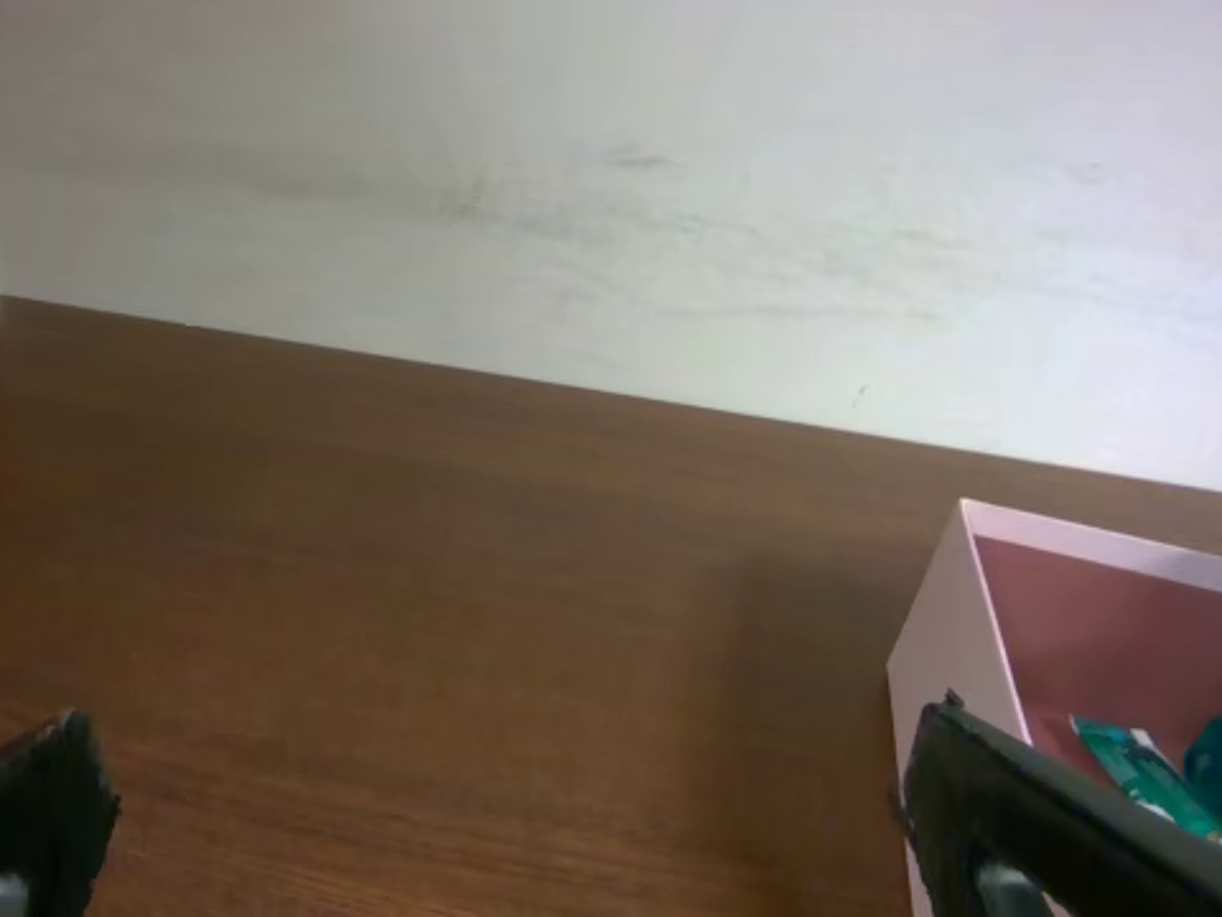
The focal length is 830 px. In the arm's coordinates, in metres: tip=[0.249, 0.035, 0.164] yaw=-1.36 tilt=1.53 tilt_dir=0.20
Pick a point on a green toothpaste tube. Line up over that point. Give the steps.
Green toothpaste tube: pixel (1126, 752)
Going straight down, the gripper lands: below the image
Error right in the image ≈ 0.270 m
Error up in the image ≈ 0.169 m
Image right, in the arm's axes = (cos(yaw), sin(yaw)) = (cos(-1.36), sin(-1.36)) = (0.209, -0.978)
Image up, in the arm's axes = (-sin(yaw), cos(yaw)) = (0.978, 0.209)
Move = error right × image right + error up × image up = 0.270 × (0.209, -0.978) + 0.169 × (0.978, 0.209) = (0.222, -0.229) m
Target = tip + move = (0.249, 0.035) + (0.222, -0.229) = (0.471, -0.194) m
Length of the move = √(0.222² + (-0.229)²) = 0.319 m
Lined up already (within 0.02 m)? 0.319 ≥ 0.02, so no
